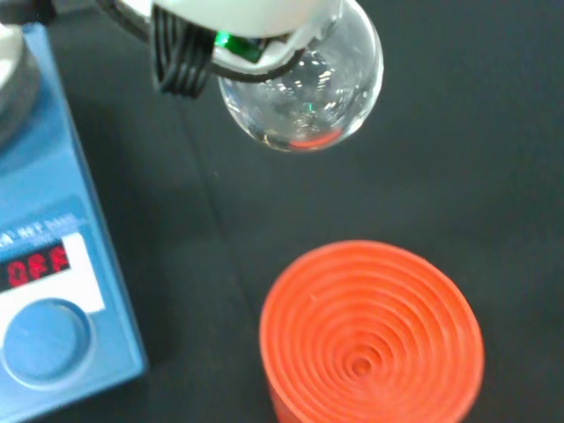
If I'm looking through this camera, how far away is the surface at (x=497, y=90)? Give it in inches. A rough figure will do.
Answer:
15 in
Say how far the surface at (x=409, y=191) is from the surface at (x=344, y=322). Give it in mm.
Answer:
118 mm
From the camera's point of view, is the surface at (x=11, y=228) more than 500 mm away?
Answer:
no
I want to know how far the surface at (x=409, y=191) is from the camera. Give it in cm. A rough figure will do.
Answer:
35 cm
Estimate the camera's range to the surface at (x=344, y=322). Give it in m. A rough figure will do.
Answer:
0.27 m
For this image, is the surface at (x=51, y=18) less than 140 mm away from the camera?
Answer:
no
